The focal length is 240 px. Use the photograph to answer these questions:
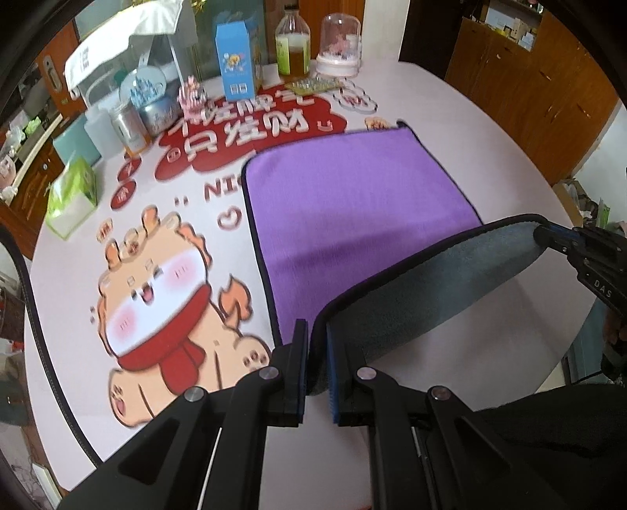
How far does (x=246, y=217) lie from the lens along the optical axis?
0.879 feet

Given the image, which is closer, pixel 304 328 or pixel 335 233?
pixel 304 328

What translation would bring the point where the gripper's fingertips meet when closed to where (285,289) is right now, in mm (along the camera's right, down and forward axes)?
(-25, -12, 97)

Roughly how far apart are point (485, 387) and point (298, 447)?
0.667 feet

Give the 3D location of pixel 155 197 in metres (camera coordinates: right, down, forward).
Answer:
(-0.225, -0.098, 0.284)

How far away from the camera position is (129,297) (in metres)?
0.223

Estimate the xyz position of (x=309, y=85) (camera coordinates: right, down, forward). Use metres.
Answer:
(-0.004, -0.385, 0.410)

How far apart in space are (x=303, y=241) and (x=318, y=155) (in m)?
0.141

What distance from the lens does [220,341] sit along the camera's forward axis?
0.688 ft

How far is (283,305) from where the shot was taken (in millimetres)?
221

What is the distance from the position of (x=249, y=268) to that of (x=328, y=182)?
0.464 ft

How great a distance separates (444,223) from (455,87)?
2.231 metres

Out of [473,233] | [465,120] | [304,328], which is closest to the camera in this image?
[304,328]

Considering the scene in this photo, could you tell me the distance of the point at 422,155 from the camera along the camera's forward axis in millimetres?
317

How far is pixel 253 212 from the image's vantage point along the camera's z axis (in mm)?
267

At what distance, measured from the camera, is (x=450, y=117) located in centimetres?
39.7

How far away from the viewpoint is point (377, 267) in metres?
0.238

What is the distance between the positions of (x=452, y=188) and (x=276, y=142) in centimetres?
26.9

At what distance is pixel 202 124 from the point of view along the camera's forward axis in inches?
14.16

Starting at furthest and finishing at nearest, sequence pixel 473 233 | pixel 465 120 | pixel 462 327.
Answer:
pixel 465 120 > pixel 462 327 > pixel 473 233

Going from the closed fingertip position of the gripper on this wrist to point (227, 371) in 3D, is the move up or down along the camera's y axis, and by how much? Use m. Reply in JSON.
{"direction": "down", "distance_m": 0.063}

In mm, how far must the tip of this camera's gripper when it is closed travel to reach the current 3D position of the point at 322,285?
101

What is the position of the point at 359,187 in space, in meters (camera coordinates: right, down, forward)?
(0.059, -0.097, 0.283)

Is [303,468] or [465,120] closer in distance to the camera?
[303,468]

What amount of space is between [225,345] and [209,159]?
0.875 ft

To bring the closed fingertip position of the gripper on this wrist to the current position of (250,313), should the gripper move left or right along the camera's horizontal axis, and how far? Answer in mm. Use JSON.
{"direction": "left", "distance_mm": 58}

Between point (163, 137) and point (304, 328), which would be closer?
point (304, 328)
